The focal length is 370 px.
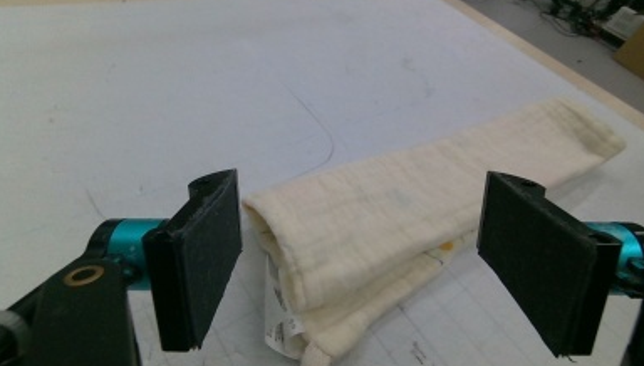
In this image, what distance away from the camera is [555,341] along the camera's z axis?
0.237 ft

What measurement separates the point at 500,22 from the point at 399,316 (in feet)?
9.69

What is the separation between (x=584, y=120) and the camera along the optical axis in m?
0.29

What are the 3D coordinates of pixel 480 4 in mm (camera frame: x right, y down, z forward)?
(1208, -1362, 2721)

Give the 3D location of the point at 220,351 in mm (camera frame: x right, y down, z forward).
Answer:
(-41, 68, 148)

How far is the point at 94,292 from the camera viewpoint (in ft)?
0.20

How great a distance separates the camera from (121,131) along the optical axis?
21.2 centimetres

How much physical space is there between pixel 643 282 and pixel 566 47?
3099mm

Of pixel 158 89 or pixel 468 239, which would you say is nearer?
pixel 468 239

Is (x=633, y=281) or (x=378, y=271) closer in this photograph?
(x=633, y=281)

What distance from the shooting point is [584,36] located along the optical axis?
2.76 metres

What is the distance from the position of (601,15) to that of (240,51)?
3622mm

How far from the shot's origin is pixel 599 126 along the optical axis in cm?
28.8

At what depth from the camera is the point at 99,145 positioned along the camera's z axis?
0.20 metres

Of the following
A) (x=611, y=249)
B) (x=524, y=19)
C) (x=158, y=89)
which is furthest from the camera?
(x=524, y=19)

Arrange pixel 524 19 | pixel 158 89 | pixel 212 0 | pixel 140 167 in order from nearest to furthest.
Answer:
pixel 140 167 < pixel 158 89 < pixel 212 0 < pixel 524 19

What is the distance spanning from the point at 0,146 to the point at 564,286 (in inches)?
9.68

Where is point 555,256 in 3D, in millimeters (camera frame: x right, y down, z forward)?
(48, 15, 74)

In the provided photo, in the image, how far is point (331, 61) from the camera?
0.32 meters

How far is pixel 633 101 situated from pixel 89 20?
2.81m

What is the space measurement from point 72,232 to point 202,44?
18.3cm

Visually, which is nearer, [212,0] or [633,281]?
[633,281]

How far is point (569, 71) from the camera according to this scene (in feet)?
1.52
